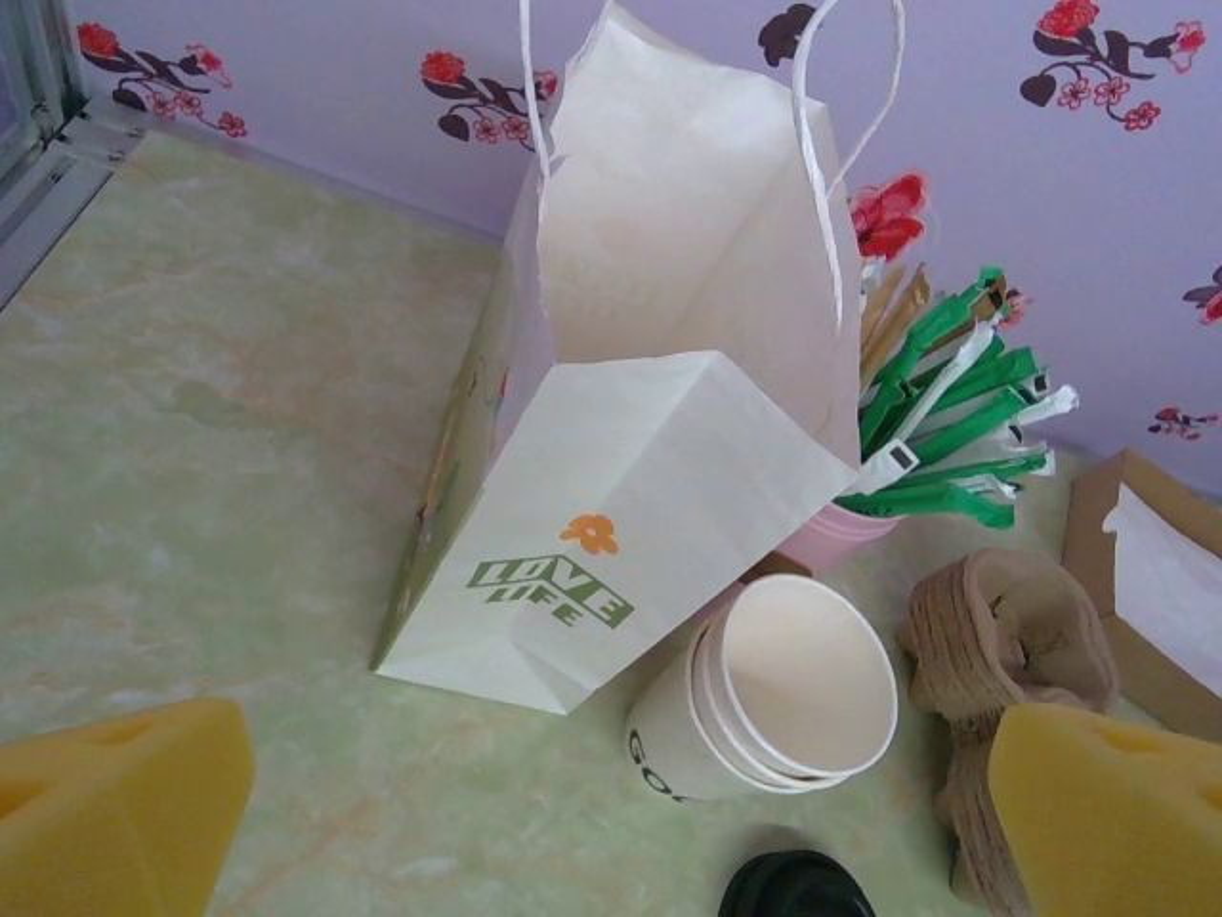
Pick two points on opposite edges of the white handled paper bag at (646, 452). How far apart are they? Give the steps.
Real span ≈ 32.8 cm
Endpoints: (557, 711), (774, 83)
Span in the image = √((774 - 557)² + (711 - 83)²) = 664 px
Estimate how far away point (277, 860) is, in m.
0.333
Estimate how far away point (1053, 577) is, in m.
0.489
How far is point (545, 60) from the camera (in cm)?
51.2
